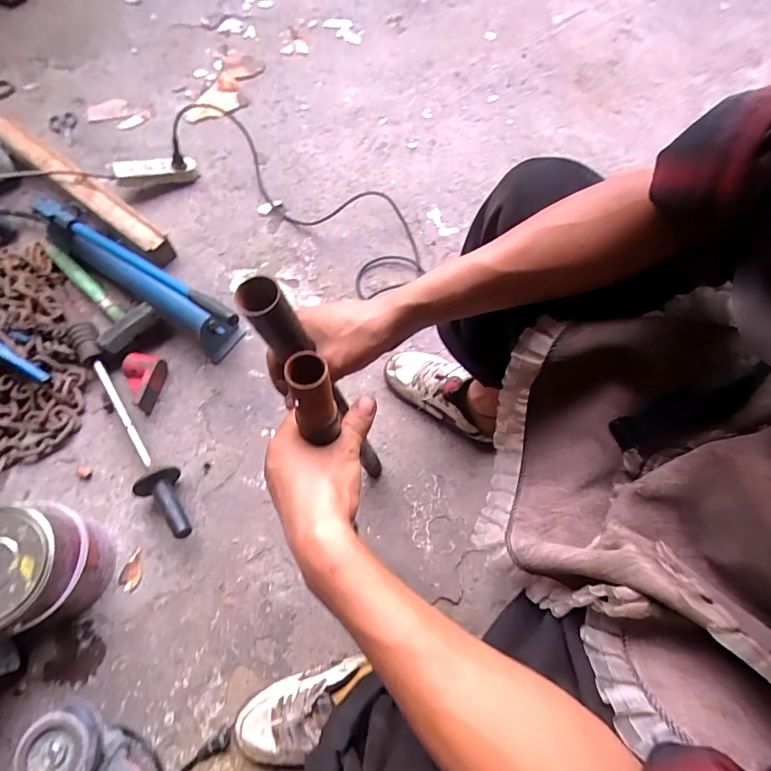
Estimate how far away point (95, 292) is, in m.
0.859
